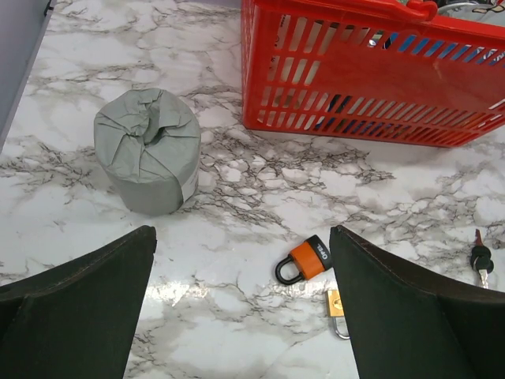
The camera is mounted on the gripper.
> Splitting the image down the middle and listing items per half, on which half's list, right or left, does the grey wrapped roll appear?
left
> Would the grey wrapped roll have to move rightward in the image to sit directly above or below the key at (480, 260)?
yes
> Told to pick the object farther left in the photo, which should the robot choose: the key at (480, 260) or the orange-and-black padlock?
the orange-and-black padlock
